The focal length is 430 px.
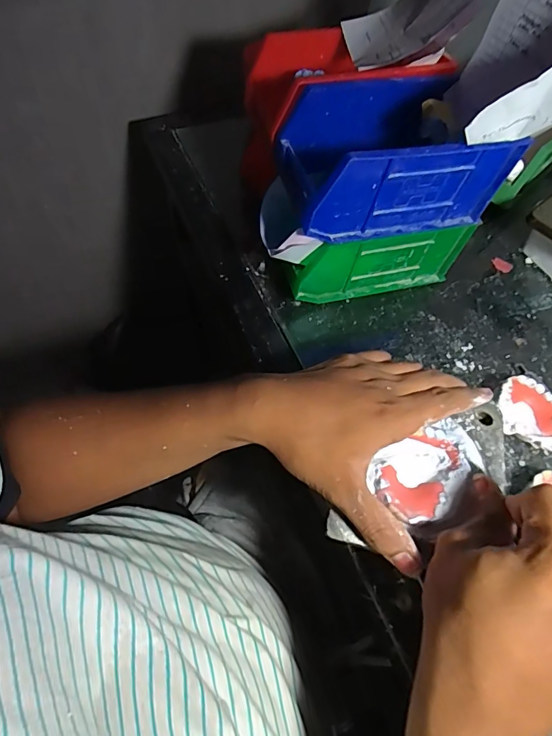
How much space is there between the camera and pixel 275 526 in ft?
1.623

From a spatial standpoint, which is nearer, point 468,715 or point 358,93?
point 468,715

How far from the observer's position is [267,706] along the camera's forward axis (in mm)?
316

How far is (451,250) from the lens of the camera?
0.428 metres

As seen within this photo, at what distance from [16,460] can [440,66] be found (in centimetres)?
47.7

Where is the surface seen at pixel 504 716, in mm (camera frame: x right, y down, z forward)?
(106, 159, 240)

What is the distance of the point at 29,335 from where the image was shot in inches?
33.81

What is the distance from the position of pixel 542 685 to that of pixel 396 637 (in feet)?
0.336

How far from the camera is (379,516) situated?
29.5 cm

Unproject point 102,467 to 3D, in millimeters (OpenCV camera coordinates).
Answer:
(-134, 72, 338)

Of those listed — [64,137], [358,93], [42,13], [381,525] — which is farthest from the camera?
[64,137]

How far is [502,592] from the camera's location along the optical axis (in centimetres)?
24.7

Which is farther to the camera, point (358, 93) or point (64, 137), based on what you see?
point (64, 137)

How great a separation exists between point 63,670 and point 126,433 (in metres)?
0.141

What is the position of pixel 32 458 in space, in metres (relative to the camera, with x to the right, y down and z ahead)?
(-0.190, 0.066, 0.338)

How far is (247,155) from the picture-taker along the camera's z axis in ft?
1.627

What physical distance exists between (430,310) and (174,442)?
0.930 feet

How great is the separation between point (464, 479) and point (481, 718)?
131 mm

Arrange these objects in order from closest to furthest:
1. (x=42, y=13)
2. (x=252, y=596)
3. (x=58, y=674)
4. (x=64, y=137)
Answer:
1. (x=58, y=674)
2. (x=252, y=596)
3. (x=42, y=13)
4. (x=64, y=137)

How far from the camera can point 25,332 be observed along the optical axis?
2.796 feet

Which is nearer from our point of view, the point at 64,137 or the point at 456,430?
the point at 456,430

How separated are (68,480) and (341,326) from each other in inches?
10.72

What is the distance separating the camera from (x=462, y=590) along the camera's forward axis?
258 mm
